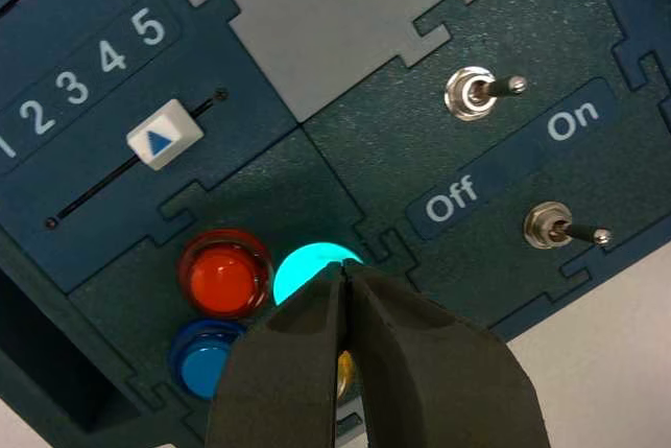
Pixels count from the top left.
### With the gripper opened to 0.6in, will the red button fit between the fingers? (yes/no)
no

